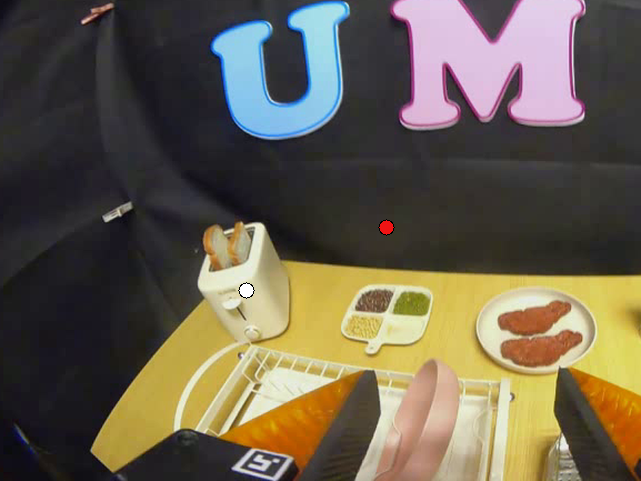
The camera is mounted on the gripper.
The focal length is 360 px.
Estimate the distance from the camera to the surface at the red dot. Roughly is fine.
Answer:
about 82 cm
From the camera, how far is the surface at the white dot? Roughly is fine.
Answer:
about 61 cm
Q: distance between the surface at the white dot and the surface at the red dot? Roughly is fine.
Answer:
about 37 cm
